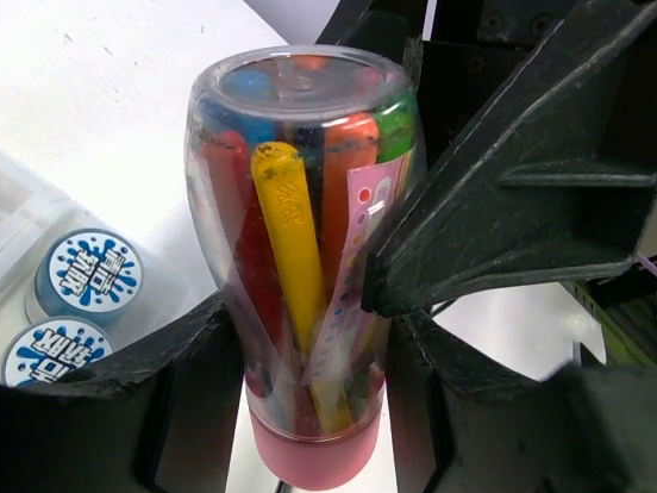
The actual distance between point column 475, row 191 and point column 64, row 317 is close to 28 cm.
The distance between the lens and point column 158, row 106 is 50 cm.
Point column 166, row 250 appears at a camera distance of 43 cm.
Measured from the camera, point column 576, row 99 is 10 cm away.
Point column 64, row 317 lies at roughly 29 cm from the camera.
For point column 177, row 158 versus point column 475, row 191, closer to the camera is point column 475, row 191.
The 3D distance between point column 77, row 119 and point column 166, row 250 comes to 15 cm.
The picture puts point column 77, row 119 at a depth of 44 cm.
